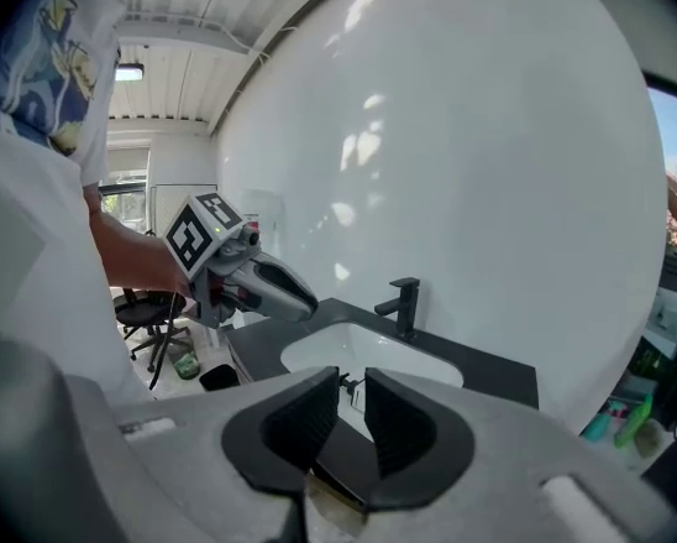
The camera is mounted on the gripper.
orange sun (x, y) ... not in this picture
camera range to point <434, 128> ... 44.3 centimetres
depth to the basin @ <381, 355> ... 55.4 centimetres
